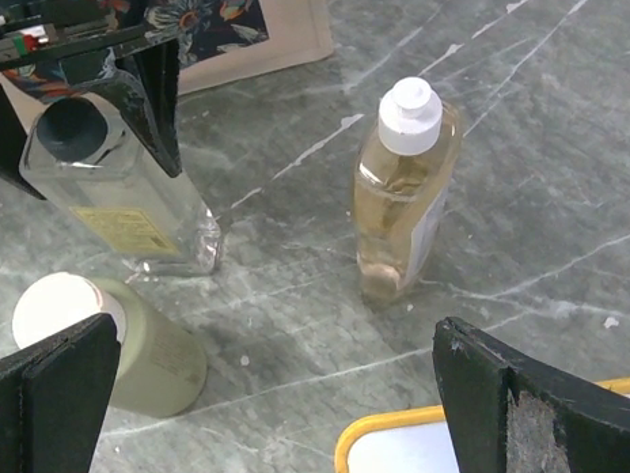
Next, the distance between the surface at <311, 41> and the surface at <406, 7>. Answer in centimeters. Roughly is fine. 10
Next, the distance between the surface at <63, 439> and the surface at <441, 7>. Answer in centimeters. Roughly is fine. 52
Next, the distance between the surface at <126, 23> and the surface at <617, 449>. Answer in centimeters. Roughly is fine. 41
In this picture, how far from the camera is the surface at <441, 7>, in centimeters? Roughly is fine. 53
Camera-to-surface at <406, 7> range, in centimeters? Roughly is fine. 53
what depth is the surface at <228, 325> at
Answer in centimeters. Roughly is fine. 41
